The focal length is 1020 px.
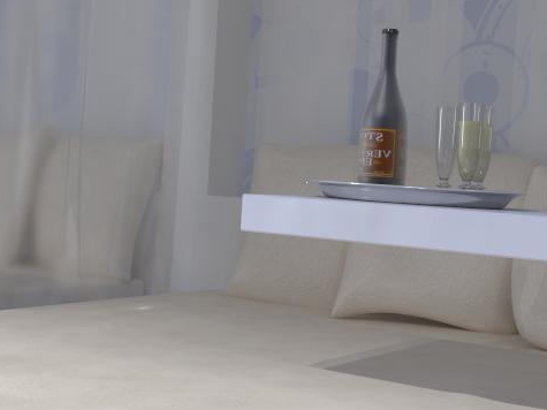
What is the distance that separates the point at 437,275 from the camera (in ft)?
8.96

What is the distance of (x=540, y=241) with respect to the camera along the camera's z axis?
1516 millimetres

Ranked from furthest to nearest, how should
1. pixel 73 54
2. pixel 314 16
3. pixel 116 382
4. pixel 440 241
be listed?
pixel 314 16 → pixel 73 54 → pixel 116 382 → pixel 440 241

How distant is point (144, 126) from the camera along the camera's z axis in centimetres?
322

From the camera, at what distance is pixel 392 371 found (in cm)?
209

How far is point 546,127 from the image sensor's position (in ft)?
9.72

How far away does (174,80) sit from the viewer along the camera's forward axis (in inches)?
131

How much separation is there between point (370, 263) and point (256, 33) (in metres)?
1.10

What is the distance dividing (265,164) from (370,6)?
618 millimetres

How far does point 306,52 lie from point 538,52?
2.58 ft

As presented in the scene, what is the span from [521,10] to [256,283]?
1.12 metres

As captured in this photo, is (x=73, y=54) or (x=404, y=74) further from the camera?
(x=404, y=74)

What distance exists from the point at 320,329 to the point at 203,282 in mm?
883

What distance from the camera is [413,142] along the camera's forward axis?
3193mm

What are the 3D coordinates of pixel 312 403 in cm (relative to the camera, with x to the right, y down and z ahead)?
(7, 33, 172)

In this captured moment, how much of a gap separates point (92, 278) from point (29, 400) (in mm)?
1408

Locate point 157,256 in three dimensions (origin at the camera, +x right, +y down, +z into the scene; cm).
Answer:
(-38, 17, 334)

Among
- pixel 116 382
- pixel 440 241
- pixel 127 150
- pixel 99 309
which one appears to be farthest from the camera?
pixel 127 150

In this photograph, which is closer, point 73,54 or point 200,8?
point 73,54

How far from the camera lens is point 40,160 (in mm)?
2851

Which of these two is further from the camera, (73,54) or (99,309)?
(73,54)

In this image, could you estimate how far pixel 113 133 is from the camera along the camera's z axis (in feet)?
10.2

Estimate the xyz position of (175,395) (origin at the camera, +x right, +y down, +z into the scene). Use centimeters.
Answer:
(-17, 32, 172)
